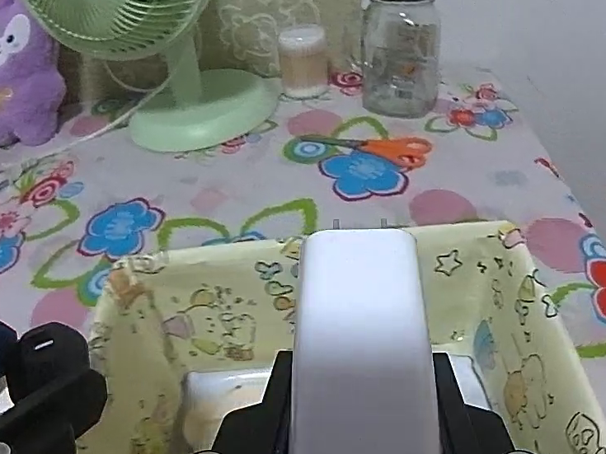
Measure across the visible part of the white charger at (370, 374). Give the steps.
True span ≈ 2.6 cm
Opposite edges: (292, 374), (433, 374)
Span in pixels = 433 − 292 = 141 px
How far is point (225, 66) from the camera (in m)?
0.616
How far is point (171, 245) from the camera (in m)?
0.382
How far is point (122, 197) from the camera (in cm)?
43.5
